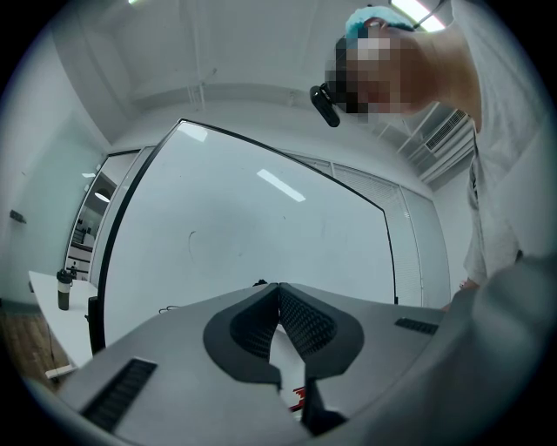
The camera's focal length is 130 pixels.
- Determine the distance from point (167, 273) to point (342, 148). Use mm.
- approximately 1826 millimeters
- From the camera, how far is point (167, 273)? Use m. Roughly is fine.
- approximately 0.21 meters
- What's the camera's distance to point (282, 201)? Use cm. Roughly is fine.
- approximately 39 centimeters
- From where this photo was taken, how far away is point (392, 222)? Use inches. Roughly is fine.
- approximately 45 inches
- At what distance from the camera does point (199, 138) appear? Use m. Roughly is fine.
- approximately 0.33 meters
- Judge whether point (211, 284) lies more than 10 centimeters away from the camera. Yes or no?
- yes
